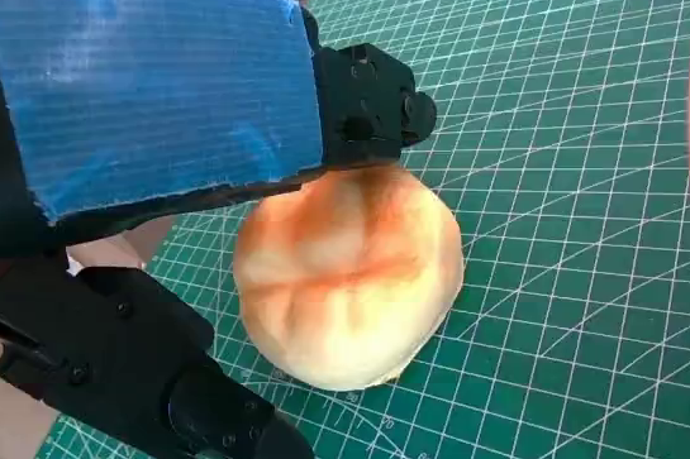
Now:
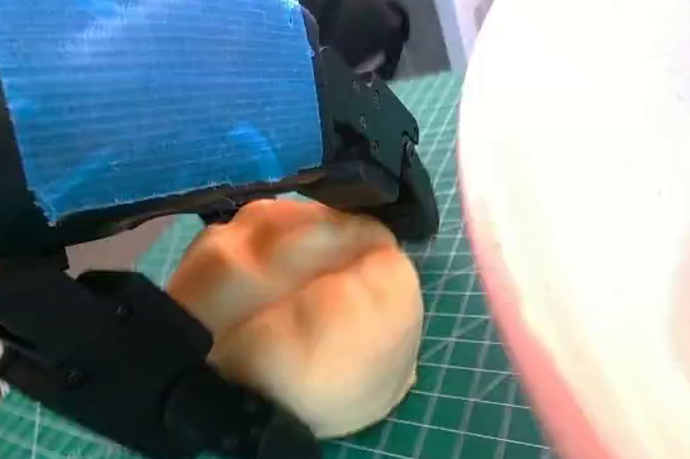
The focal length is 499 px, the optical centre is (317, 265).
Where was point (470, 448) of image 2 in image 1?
[534, 402]
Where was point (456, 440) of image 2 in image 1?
[521, 394]
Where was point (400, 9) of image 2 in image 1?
out of view
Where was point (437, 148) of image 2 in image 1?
[495, 48]
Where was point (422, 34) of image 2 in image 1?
out of view
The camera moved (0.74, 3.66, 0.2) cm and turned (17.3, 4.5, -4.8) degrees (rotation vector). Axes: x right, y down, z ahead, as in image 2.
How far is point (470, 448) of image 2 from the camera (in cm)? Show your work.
In image 1: (534, 402)
Lens distortion: small
With the camera's turn undone = (534, 402) rotated by (-17.3, -4.5, 4.8) degrees = (497, 596)
Disparity in y = 596 - 448 = 148 px
Pixels from centre = 596 - 265 = 331 px
Depth = (focal length * move down - pixels from centre * move ahead) / disparity = (499 * 3.66 - 331 * 0.2) / 148 = (1826.34 - 66.2) / 148 = 1760.14 / 148 = 11.9 cm
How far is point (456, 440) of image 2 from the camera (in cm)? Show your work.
In image 1: (521, 394)
Lens distortion: small
With the camera's turn undone = (521, 394) rotated by (-17.3, -4.5, 4.8) degrees = (482, 585)
Disparity in y = 585 - 440 = 145 px
Pixels from centre = 585 - 265 = 320 px
Depth = (focal length * move down - pixels from centre * move ahead) / disparity = (499 * 3.66 - 320 * 0.2) / 145 = (1826.34 - 64) / 145 = 1762.34 / 145 = 12.2 cm
